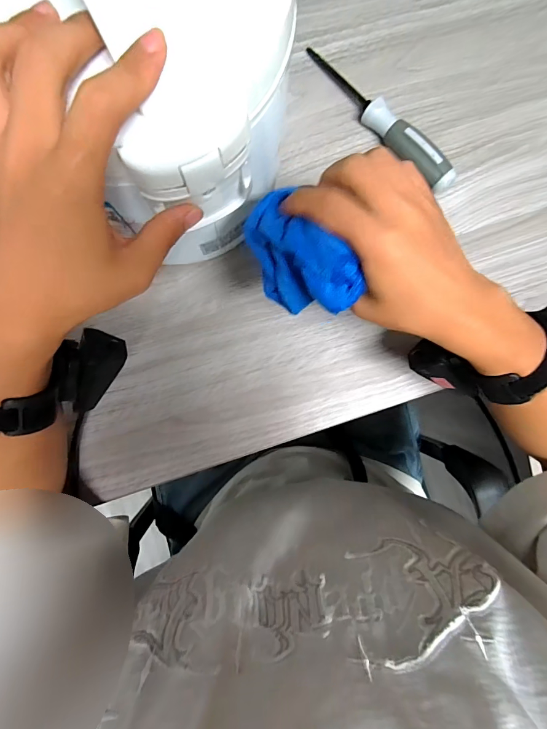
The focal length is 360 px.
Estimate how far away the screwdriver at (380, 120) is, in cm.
37.2
